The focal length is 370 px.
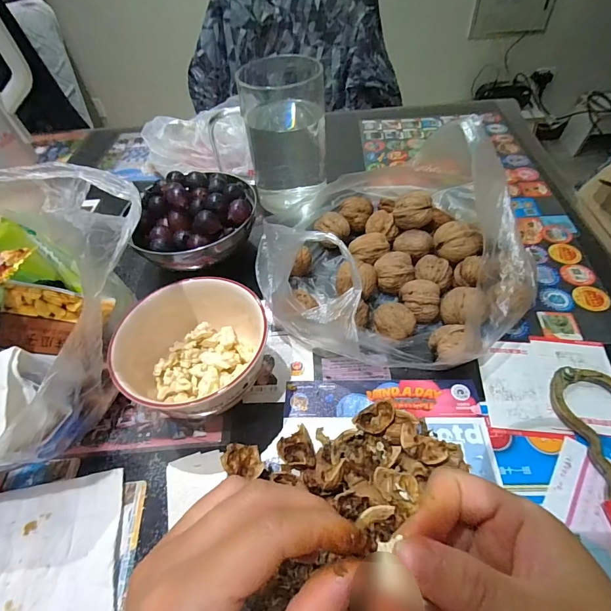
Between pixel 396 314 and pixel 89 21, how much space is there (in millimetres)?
1851

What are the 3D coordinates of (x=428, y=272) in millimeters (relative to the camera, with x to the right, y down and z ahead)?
(114, -31, 348)

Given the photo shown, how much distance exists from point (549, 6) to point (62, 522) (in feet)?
7.569

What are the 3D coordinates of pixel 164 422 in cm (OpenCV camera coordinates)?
(-11.4, 9.5, 30.3)

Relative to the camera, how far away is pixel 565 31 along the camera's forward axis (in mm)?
1669

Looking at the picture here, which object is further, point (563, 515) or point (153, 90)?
point (153, 90)

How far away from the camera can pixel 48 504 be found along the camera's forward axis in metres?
0.260

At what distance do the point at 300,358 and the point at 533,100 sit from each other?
2.007 metres

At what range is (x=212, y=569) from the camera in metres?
0.115

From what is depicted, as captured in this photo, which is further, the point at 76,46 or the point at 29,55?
the point at 76,46

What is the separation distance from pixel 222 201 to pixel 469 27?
1882 mm

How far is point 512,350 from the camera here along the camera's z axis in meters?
0.324

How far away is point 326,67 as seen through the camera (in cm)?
101.8

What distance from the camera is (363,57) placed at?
3.275 ft

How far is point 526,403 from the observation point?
0.961ft

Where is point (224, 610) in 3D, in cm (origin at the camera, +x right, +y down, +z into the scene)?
(-2.3, 8.8, 10.9)

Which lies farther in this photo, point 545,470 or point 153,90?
point 153,90

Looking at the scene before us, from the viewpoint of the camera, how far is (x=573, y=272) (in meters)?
0.375

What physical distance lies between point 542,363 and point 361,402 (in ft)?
0.514

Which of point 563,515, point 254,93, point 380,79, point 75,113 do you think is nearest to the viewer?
point 563,515

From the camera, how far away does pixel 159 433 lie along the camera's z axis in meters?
0.298

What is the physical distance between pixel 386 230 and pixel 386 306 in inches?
4.23

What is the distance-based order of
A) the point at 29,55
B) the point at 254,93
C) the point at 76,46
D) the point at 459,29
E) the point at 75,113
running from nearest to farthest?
the point at 254,93 → the point at 29,55 → the point at 75,113 → the point at 76,46 → the point at 459,29
